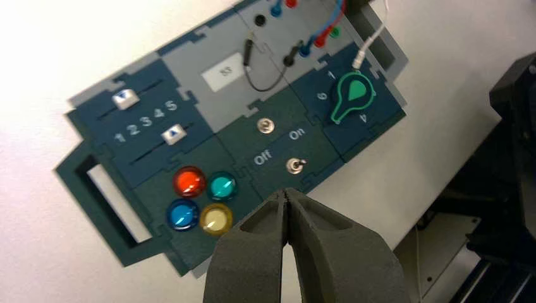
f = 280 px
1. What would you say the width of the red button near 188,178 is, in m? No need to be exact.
Around 0.03 meters.
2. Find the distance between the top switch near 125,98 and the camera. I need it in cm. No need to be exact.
Around 27 centimeters.
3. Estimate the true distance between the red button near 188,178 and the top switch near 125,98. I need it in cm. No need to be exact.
Around 10 centimeters.
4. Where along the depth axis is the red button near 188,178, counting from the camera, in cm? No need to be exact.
Around 27 centimeters.
